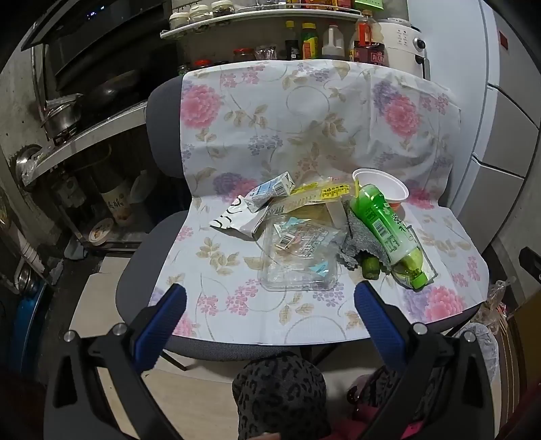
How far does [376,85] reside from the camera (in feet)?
1.186

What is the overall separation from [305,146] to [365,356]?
732 mm

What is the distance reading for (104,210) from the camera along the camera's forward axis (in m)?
1.118

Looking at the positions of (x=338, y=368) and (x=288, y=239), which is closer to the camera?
(x=288, y=239)

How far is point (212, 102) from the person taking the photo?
0.402m

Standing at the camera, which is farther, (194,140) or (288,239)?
(194,140)

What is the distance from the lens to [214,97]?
0.397 m

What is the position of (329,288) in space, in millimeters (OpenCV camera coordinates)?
(97, 99, 323)

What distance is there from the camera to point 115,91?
51.4cm

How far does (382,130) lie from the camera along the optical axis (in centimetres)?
41.1

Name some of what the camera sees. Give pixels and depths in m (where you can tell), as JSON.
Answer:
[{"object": "green plastic bottle", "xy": [389, 234], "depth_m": 0.316}, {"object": "grey scouring cloth", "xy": [358, 237], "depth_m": 0.332}, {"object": "small green fruit", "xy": [370, 267], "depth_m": 0.319}, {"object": "small milk carton", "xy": [271, 190], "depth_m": 0.439}, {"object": "floral cloth", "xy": [237, 305], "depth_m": 0.321}, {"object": "clear plastic tray", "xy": [298, 257]}]

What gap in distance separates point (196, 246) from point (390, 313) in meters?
0.415

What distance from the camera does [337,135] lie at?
0.426m

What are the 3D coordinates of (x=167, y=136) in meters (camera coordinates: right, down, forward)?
(-0.254, -0.226, 0.434)

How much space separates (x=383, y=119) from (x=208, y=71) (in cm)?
43.3

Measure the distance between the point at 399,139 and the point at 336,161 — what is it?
0.598ft

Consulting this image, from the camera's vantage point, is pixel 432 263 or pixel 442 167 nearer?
pixel 432 263

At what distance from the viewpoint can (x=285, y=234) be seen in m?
0.405
